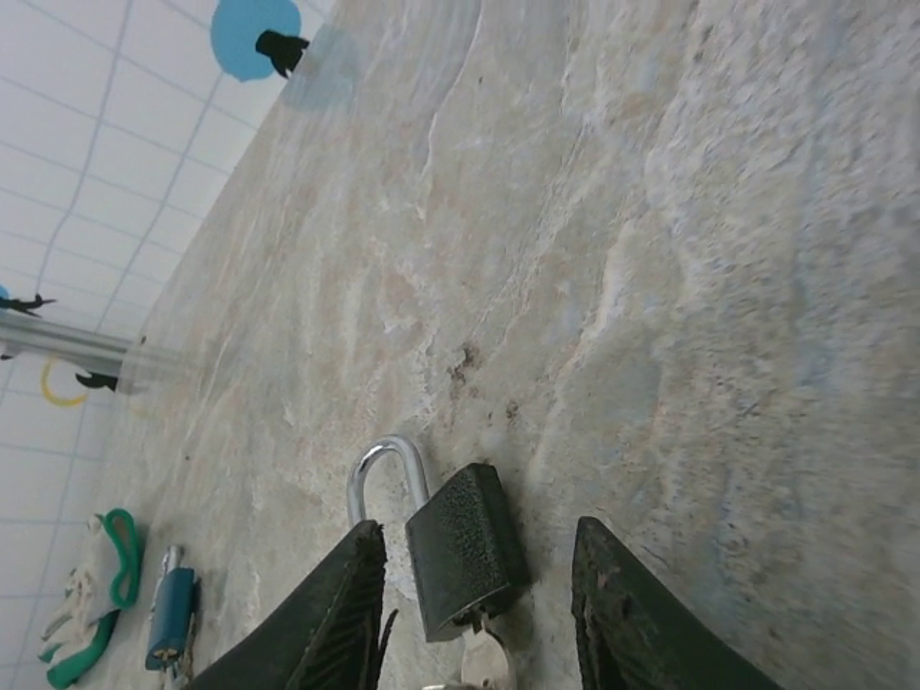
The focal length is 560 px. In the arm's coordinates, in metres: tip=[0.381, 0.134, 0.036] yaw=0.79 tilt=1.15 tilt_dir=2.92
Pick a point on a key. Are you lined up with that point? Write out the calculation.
Key: pixel (482, 661)
Spot straight below the gripper: (582, 558)
Error right in the picture ≈ -0.023 m
Error up in the picture ≈ -0.019 m
Picture right, in the arm's axes = (cos(yaw), sin(yaw)) = (cos(0.79), sin(0.79)) = (0.704, 0.710)
Picture up, in the arm's axes = (-sin(yaw), cos(yaw)) = (-0.710, 0.704)
Move = error right * picture right + error up * picture up = -0.023 * (0.704, 0.710) + (-0.019) * (-0.710, 0.704) = (-0.003, -0.030) m
Target = tip + move = (0.381, 0.134) + (-0.003, -0.030) = (0.378, 0.104) m
Distance to move = sqrt((-0.003)^2 + (-0.030)^2) = 0.030 m
Lined up (within 0.02 m)? 0.030 >= 0.02, so no
